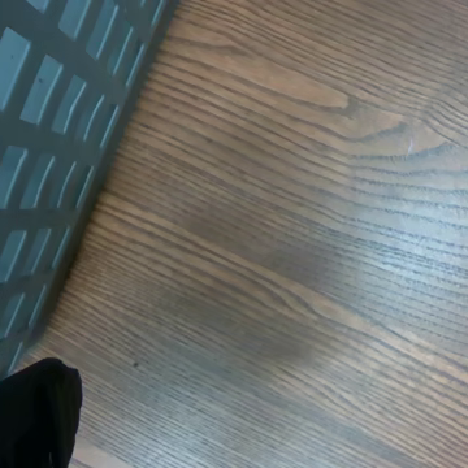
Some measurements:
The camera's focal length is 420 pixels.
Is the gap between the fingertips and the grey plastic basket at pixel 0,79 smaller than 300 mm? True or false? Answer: true
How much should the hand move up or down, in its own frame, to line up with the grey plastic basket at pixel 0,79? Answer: up 58 mm
